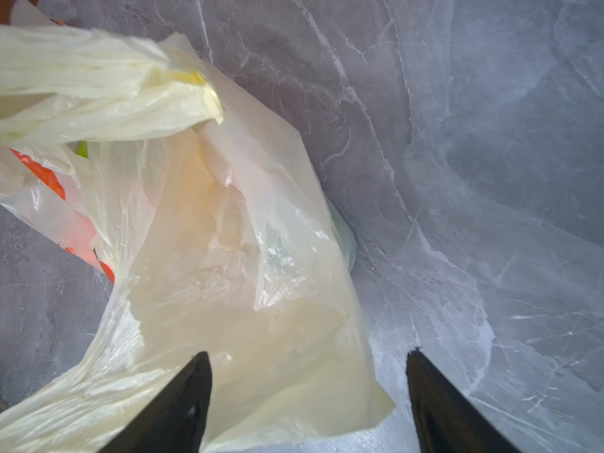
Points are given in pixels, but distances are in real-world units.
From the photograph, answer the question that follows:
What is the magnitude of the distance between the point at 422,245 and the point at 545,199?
8.8 centimetres

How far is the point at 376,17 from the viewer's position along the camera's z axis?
0.743 feet

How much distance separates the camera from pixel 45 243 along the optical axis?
0.361 meters

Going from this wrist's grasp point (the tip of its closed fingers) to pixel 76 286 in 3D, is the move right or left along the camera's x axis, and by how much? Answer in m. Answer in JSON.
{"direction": "left", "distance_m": 0.288}

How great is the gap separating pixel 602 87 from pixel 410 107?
12.5cm

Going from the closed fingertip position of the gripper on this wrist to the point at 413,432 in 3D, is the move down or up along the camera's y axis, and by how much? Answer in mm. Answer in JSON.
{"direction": "down", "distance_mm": 99}

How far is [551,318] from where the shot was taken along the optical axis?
171 mm

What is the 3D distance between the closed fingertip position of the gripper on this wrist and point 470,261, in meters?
0.159

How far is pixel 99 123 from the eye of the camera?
88mm

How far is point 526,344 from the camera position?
0.576 feet

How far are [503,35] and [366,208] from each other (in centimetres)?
16.6

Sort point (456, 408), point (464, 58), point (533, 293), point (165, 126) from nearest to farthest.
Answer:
1. point (456, 408)
2. point (165, 126)
3. point (533, 293)
4. point (464, 58)

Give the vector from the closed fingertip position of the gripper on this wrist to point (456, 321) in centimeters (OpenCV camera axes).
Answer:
(11.5, 1.9, 9.5)

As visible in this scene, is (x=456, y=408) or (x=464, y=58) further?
(x=464, y=58)

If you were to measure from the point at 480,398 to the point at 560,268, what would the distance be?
4.04 inches

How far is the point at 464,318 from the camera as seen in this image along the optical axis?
0.189 metres

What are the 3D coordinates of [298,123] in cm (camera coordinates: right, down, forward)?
(-0.4, -9.5, 24.5)

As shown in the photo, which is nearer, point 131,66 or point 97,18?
point 131,66

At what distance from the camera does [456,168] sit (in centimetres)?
19.7

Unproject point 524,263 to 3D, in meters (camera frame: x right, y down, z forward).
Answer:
(0.160, 0.025, 0.178)

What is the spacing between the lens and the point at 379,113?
0.220 metres

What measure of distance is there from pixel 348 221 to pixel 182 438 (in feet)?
0.574

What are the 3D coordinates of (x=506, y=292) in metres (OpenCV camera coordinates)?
(0.148, 0.045, 0.181)

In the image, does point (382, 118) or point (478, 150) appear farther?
point (382, 118)

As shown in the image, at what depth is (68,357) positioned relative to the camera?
330 mm

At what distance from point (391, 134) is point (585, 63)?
0.138 m

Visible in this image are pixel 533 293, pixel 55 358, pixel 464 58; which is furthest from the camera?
pixel 55 358
